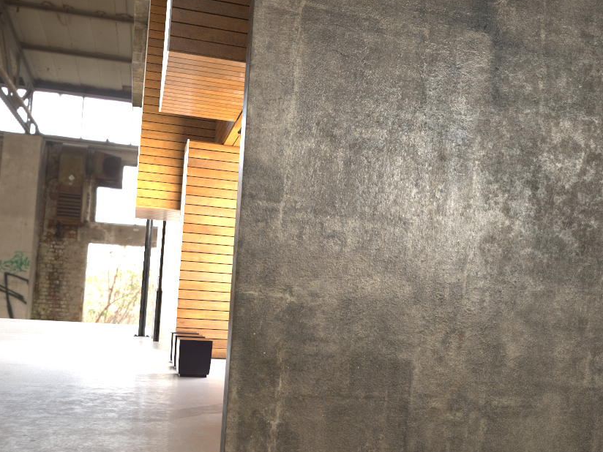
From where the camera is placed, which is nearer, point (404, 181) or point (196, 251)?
point (404, 181)

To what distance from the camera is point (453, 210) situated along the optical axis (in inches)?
134

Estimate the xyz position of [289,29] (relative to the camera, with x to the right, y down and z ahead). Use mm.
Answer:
(-60, -970, 3292)

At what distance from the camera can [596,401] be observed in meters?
3.51

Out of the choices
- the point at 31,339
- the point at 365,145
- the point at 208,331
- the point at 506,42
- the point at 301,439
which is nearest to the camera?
the point at 301,439

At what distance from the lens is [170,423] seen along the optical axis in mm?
4077

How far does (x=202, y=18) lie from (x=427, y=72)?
11.0ft

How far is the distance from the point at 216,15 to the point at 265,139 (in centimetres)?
345

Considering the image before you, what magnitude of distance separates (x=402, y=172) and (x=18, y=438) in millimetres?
2479

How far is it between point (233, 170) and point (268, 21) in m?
6.21

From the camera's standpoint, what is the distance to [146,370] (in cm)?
708

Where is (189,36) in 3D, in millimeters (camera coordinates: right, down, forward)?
(-1032, -1749, 6138)

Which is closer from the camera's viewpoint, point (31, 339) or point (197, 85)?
point (197, 85)

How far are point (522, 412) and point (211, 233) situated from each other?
21.0ft

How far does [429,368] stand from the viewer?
3.28 metres

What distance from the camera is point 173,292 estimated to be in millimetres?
13136

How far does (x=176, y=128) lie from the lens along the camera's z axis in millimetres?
10467

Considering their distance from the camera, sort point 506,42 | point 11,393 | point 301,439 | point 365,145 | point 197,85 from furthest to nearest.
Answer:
point 197,85 > point 11,393 > point 506,42 > point 365,145 > point 301,439

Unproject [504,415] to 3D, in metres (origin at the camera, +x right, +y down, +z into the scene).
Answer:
(1.07, 1.00, 3.36)

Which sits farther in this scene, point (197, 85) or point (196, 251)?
point (196, 251)

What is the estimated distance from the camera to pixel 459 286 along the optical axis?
3.38 m

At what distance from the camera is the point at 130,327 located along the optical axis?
17.4m

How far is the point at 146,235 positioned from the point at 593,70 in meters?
11.3
